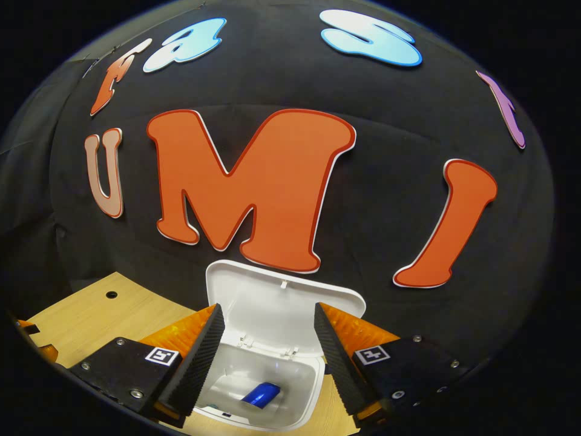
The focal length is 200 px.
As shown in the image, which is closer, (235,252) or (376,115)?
(376,115)

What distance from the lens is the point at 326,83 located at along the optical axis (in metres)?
0.201

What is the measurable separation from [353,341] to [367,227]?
0.220 m

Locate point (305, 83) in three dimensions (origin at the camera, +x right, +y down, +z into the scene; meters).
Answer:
(0.029, -0.210, 0.205)

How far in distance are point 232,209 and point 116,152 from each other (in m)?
0.333

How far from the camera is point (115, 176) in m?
0.309

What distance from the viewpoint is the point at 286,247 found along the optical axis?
310mm

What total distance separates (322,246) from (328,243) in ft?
0.038

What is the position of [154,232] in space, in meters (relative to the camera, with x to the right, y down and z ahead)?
(-0.315, 0.038, 0.369)

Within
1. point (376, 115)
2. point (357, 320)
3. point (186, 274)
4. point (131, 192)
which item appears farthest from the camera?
point (186, 274)

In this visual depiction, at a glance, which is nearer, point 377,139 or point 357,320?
point 357,320

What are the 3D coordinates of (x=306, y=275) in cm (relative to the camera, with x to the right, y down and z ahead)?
(3.1, 11.8, 33.8)

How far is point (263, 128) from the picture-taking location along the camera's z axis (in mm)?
236

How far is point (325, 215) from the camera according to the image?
279 millimetres

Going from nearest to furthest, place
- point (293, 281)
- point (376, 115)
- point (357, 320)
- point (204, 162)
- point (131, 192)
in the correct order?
point (357, 320)
point (293, 281)
point (376, 115)
point (204, 162)
point (131, 192)

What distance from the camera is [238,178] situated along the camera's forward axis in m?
0.270

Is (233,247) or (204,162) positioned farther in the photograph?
(233,247)

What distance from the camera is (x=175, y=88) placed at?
0.216m

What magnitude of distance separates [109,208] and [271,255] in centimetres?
49.5

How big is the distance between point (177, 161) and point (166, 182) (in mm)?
54

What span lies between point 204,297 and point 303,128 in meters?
0.500

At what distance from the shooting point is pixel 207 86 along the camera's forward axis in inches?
8.43

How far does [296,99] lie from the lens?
217 mm
